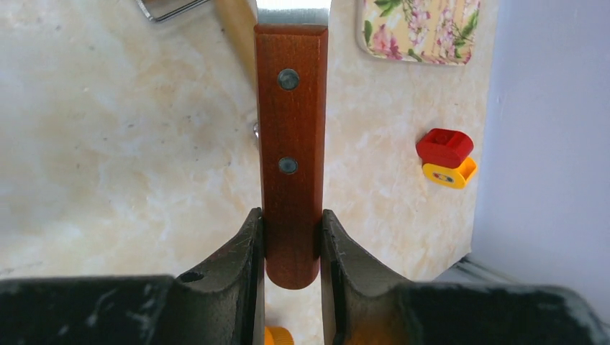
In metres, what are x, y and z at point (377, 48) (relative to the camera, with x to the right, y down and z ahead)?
(0.078, -0.138, 0.338)

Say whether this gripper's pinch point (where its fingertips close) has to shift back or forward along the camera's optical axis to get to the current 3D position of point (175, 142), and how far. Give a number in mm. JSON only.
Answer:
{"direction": "forward", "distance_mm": 94}

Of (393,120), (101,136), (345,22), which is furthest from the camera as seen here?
(393,120)

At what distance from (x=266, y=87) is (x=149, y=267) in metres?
0.220

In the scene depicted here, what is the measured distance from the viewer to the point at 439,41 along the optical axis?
397 millimetres

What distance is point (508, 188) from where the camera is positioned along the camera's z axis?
0.546 meters

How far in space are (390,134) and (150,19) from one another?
0.927 ft

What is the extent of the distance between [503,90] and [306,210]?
527mm

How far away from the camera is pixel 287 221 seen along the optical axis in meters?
0.124

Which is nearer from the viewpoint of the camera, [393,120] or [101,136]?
[101,136]

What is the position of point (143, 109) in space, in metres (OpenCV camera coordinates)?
(-0.118, -0.047, 0.225)

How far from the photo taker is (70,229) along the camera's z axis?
0.215m

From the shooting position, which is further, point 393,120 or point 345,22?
point 393,120

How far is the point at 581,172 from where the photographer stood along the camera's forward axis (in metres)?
0.456

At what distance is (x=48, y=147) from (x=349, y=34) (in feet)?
0.893

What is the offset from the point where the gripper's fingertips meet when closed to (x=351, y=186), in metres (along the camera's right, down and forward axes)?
(0.059, -0.007, 0.221)

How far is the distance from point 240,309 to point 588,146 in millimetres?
567

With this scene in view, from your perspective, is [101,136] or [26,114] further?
[101,136]

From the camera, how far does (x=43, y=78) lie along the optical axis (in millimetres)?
189

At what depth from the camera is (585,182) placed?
1.493 ft

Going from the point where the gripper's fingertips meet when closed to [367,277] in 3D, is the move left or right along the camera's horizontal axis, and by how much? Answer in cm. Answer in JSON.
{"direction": "right", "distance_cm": 1.9}

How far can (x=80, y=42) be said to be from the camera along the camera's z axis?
0.195 m

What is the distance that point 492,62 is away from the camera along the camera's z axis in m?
0.496

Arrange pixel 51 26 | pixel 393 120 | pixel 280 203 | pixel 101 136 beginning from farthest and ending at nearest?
pixel 393 120, pixel 101 136, pixel 51 26, pixel 280 203

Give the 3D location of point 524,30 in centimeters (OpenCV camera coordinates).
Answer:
(33.1, -21.7, 46.3)

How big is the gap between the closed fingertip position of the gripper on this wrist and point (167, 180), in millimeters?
144

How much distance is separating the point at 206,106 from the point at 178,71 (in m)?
0.033
